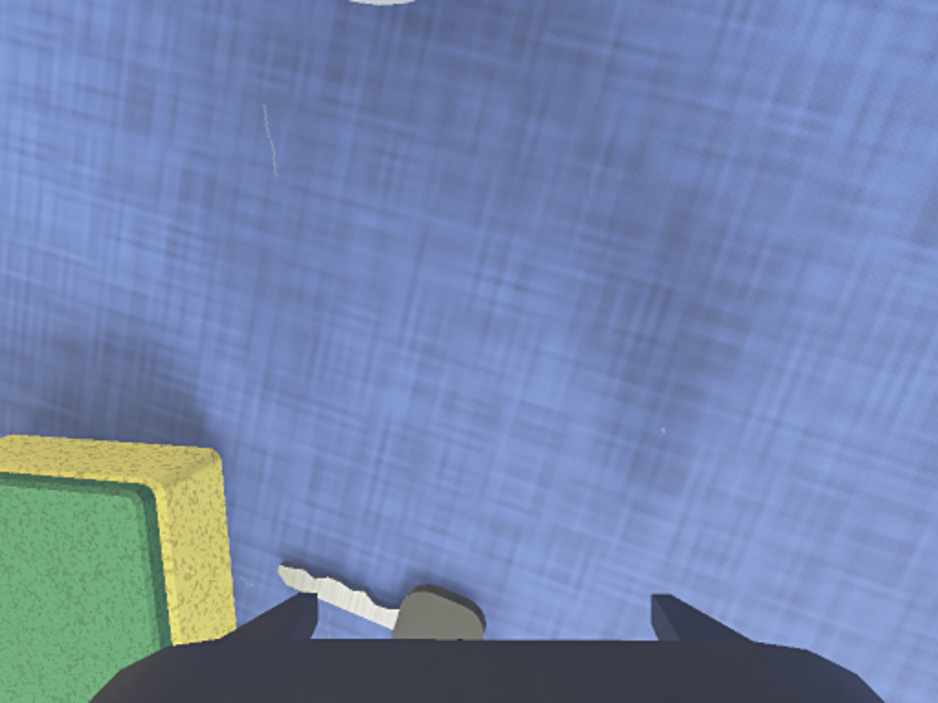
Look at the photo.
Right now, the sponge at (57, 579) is 9.1cm from the gripper tips.
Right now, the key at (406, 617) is 3.5cm from the gripper tips.
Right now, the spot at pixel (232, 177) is 10.4cm from the gripper tips.
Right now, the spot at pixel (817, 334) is 8.1cm from the gripper tips.
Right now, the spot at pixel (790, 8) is 12.0cm from the gripper tips.
